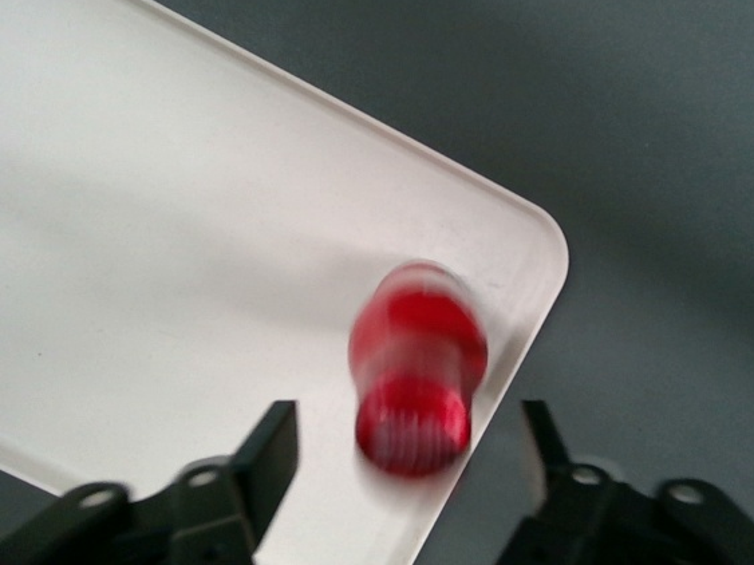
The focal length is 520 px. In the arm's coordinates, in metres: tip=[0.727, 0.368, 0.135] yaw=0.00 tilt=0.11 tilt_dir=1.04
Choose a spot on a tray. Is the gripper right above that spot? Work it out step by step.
Tray: at (206, 216)
Spot straight below the gripper: (402, 421)
Gap right in the picture ≈ -0.111 m
Gap up in the picture ≈ 0.067 m
Picture right, in the arm's axes = (cos(yaw), sin(yaw)) = (cos(0.00), sin(0.00)) = (1.000, 0.000)
Picture up, in the arm's axes = (-sin(yaw), cos(yaw)) = (0.000, 1.000)
Move = gap right · picture right + gap up · picture up = -0.111 · (1.000, 0.000) + 0.067 · (0.000, 1.000) = (-0.111, 0.067) m
New position = tip + move = (0.727, 0.368) + (-0.111, 0.067) = (0.616, 0.435) m
Distance to move = √((-0.111)² + 0.067²) = 0.130 m
Lined up (within 0.02 m)? 0.130 ≥ 0.02, so no
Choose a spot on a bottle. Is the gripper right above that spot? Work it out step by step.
Bottle: at (418, 350)
Spot straight below the gripper: (402, 421)
Gap right in the picture ≈ 0.005 m
Gap up in the picture ≈ 0.025 m
Picture right, in the arm's axes = (cos(yaw), sin(yaw)) = (cos(0.00), sin(0.00)) = (1.000, 0.000)
Picture up, in the arm's axes = (-sin(yaw), cos(yaw)) = (0.000, 1.000)
Move = gap right · picture right + gap up · picture up = 0.005 · (1.000, 0.000) + 0.025 · (0.000, 1.000) = (0.005, 0.025) m
New position = tip + move = (0.727, 0.368) + (0.005, 0.025) = (0.732, 0.393) m
Distance to move = √(0.005² + 0.025²) = 0.025 m
Lined up (within 0.02 m)? 0.025 ≥ 0.02, so no
